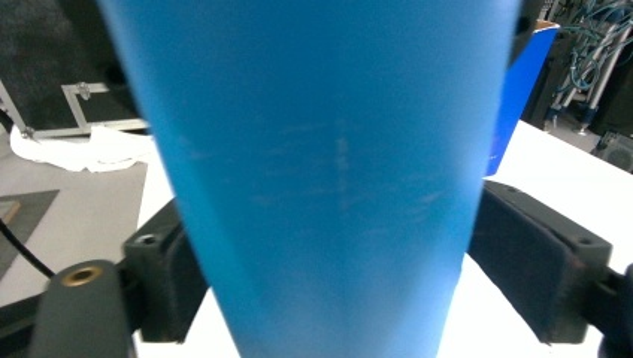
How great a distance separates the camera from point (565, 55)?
1659 mm

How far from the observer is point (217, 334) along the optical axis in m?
0.214

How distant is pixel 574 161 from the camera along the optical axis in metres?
0.401

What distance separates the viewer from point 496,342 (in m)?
0.210

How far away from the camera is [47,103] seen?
157.9 centimetres

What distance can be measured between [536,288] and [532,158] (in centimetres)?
40.7

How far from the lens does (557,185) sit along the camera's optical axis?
1.169 feet

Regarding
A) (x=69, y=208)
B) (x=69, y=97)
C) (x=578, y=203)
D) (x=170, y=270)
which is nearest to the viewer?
(x=170, y=270)

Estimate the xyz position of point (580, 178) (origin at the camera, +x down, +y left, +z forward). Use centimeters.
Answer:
(0.0, -30.3, 37.0)

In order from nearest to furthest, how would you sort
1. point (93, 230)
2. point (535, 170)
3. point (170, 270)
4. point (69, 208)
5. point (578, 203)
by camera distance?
point (170, 270) < point (578, 203) < point (535, 170) < point (93, 230) < point (69, 208)

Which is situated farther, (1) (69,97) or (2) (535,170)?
(1) (69,97)

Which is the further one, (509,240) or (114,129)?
(114,129)

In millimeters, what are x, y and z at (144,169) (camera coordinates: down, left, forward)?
(-46, 858, 1613)

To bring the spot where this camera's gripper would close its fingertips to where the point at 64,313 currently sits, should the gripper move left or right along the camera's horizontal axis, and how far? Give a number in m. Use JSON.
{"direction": "left", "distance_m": 0.050}

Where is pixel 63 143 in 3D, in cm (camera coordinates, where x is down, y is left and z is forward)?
(-17.6, 128.1, 163.2)

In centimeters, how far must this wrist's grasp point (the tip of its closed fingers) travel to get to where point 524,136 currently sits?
45.6

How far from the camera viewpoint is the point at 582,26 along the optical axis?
1.707 m

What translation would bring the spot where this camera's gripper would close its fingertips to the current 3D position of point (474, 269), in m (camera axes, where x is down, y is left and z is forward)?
(0.066, -0.118, 0.147)

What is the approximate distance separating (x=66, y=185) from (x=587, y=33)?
269.7cm

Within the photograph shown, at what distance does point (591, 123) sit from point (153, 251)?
95.22 inches

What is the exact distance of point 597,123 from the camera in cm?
179.7

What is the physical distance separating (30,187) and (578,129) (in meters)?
2.911

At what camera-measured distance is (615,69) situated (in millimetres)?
1668

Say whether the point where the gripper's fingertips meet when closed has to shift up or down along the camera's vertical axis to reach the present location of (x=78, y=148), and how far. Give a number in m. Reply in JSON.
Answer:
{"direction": "up", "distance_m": 0.157}

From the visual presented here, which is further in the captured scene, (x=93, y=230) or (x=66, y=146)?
(x=66, y=146)

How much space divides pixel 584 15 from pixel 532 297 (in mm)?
2296

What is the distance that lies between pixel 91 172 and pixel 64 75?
1.545 feet
